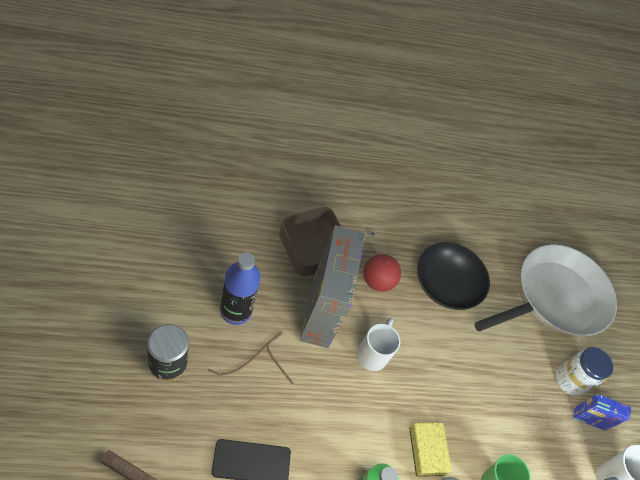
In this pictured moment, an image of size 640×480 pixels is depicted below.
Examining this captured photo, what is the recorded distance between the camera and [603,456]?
1329 millimetres

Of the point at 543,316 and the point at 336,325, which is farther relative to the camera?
the point at 543,316

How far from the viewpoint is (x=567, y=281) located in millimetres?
1548

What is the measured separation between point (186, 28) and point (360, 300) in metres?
0.916

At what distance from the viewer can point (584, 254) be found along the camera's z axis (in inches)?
61.04

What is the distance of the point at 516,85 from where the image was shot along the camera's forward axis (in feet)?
6.251

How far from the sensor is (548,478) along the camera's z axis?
128.0 cm

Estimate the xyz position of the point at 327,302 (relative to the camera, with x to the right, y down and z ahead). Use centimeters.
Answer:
(1.4, 11.5, 116.8)

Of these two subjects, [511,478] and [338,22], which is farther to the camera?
[338,22]

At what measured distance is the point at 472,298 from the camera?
145.0cm

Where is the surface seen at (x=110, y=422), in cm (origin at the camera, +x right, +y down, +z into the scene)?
(-38.5, 33.5, 116.7)

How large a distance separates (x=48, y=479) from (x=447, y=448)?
2.397 feet

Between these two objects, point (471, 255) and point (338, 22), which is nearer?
point (471, 255)

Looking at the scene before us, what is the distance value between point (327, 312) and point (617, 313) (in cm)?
78.0

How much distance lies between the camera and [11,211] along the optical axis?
135.1 cm

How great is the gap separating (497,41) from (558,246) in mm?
784

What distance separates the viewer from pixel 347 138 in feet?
5.430
